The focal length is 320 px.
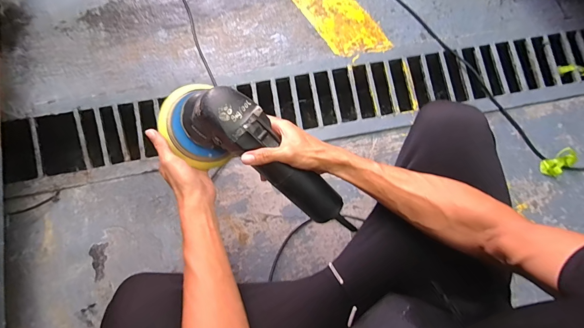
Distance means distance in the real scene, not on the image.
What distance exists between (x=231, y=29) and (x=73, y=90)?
45.6 centimetres

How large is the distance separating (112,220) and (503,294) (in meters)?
0.836

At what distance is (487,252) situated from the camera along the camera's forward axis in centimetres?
38.7

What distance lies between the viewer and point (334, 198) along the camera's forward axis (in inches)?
20.38

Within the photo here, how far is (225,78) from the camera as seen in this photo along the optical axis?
0.859m

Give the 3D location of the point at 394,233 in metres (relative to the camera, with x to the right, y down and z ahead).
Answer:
(0.163, 0.109, 0.497)

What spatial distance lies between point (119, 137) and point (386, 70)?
29.64 inches

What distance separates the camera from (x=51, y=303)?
0.768 m

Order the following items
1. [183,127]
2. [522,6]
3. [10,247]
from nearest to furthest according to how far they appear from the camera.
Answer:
[183,127] < [10,247] < [522,6]

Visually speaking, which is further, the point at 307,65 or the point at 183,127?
the point at 307,65

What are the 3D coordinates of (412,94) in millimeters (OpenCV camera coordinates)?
(332, -193, 859)

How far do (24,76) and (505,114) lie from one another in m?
1.304

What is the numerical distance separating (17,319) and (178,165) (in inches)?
25.97

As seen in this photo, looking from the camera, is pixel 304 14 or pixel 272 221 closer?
pixel 272 221

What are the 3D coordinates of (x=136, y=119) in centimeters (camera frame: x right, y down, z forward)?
(-41.6, -12.0, 85.4)

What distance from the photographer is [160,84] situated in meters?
0.862

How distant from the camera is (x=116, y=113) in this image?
2.803 feet

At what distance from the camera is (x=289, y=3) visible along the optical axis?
0.907m

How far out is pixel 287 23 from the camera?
895mm

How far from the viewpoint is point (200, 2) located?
916 mm

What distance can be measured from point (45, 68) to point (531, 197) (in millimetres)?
1341

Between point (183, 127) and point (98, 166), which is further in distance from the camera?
point (98, 166)

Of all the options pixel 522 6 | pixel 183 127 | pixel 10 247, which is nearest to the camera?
pixel 183 127
